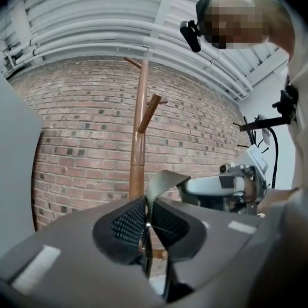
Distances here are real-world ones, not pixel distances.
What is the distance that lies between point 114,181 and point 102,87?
0.709m

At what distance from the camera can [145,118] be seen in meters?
0.180

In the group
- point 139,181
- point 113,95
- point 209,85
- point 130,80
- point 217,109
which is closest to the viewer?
point 139,181

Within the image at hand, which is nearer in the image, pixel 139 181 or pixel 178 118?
pixel 139 181

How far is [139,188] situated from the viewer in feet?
0.580

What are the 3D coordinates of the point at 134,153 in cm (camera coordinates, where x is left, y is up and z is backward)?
(4.1, 0.2, -19.2)

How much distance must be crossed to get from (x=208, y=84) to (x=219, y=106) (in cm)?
47.3

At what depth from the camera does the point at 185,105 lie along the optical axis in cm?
77.1

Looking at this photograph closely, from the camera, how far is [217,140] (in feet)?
2.660

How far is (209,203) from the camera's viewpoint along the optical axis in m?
0.137

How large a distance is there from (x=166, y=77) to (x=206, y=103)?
0.559 meters

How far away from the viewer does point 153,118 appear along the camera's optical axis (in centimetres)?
62.3

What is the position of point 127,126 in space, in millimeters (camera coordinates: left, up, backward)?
(171, 177, -552)

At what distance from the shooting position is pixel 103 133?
19.55 inches

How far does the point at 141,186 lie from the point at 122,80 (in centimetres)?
87.7

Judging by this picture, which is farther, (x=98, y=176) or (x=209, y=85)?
(x=209, y=85)

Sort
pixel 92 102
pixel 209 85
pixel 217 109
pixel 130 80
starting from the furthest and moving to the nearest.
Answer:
pixel 209 85 → pixel 217 109 → pixel 130 80 → pixel 92 102

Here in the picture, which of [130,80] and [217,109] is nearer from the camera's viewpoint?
[130,80]

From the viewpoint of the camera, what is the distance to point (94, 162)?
0.447 metres

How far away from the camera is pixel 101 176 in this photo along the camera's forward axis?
1.457ft

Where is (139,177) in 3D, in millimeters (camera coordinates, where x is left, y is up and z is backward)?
(29, -48, -182)

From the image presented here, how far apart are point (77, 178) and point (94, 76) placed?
85.0 centimetres

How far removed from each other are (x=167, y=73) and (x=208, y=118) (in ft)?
2.314
